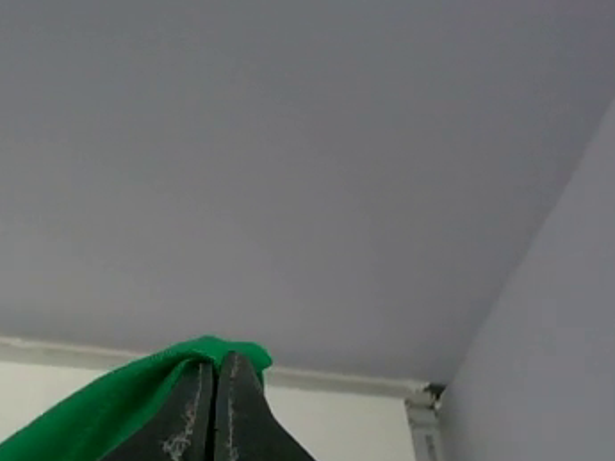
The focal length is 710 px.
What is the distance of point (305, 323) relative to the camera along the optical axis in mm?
851

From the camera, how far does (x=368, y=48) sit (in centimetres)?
63.4

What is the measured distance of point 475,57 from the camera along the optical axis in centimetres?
64.5

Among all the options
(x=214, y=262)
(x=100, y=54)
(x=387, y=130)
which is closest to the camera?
(x=100, y=54)

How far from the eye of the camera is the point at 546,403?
0.75 m

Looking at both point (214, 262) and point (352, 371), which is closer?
point (214, 262)

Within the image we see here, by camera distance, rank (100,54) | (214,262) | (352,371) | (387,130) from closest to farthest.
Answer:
(100,54)
(387,130)
(214,262)
(352,371)

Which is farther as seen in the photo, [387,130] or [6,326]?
[6,326]

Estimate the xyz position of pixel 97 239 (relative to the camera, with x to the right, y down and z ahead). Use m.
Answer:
(-0.230, 0.010, 0.755)

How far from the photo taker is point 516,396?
80.7 centimetres

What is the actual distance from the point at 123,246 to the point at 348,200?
0.817 ft

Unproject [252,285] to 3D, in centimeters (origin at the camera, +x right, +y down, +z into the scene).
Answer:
(-6.4, 6.4, 80.8)

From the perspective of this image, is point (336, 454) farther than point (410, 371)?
No

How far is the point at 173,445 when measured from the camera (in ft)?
0.30

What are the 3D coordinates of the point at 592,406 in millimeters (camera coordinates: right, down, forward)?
(266, 166, 671)

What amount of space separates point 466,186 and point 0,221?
0.49 metres

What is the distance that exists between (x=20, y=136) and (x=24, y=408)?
0.31 m

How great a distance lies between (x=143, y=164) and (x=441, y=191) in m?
0.30

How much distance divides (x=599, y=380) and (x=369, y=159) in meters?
0.30

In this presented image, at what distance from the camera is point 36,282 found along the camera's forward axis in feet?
2.60

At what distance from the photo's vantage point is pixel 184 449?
0.09 metres

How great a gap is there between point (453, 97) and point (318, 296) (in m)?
0.28

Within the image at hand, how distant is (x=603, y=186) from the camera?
0.71 metres
